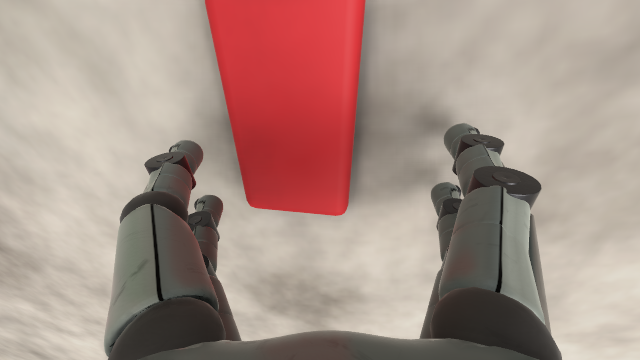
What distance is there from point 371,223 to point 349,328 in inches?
6.91

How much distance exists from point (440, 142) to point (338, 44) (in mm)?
88

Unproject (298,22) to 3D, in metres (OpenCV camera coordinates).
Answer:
(-0.010, -0.075, 0.109)

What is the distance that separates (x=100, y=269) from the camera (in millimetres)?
296

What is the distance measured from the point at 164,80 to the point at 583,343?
0.447 m

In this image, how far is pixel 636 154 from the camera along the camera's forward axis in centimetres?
13.5

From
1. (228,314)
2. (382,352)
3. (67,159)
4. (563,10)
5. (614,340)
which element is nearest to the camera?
(382,352)

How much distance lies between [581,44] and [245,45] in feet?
0.545

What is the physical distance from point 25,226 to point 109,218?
13.0 centimetres

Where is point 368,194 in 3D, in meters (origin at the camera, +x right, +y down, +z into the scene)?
(0.037, 0.011, 0.176)

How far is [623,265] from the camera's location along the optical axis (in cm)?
17.7

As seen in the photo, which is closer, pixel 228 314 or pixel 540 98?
pixel 228 314

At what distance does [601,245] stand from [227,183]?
11.43 inches

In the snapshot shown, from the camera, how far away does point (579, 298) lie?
0.202 meters

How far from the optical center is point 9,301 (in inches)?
15.74

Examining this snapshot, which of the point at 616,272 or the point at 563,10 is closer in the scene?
the point at 563,10

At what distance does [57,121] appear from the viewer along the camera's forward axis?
182mm

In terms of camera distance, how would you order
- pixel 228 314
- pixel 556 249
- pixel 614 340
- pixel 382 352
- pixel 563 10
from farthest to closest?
pixel 614 340, pixel 556 249, pixel 563 10, pixel 228 314, pixel 382 352

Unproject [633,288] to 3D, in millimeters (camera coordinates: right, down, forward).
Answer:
(257, 89, 188)

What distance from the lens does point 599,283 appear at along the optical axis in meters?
0.190

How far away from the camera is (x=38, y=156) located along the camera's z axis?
20.5cm

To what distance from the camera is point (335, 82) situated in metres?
0.120

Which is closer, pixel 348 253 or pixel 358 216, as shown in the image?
pixel 358 216
